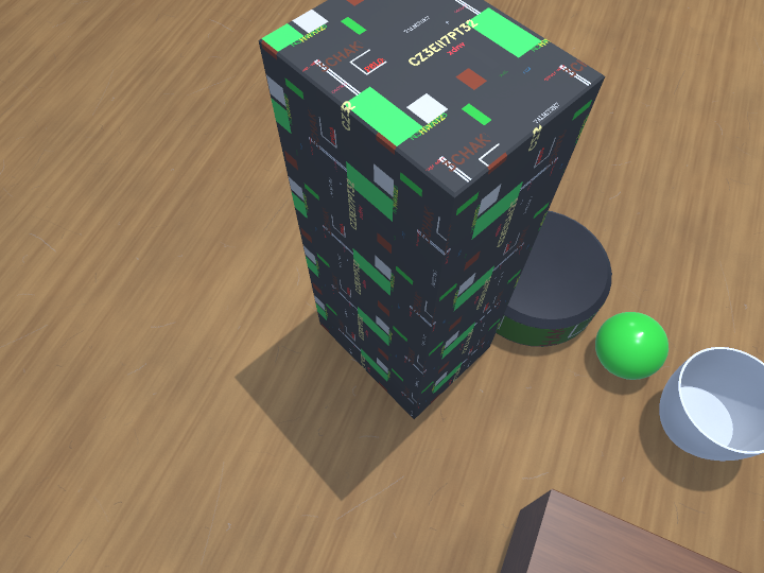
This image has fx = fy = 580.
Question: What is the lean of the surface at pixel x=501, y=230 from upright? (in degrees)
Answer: 0

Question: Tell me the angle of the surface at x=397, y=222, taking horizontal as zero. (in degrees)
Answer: 90

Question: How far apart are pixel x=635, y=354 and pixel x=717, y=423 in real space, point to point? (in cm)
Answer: 6.7

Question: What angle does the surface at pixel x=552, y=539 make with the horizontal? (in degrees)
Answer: 0

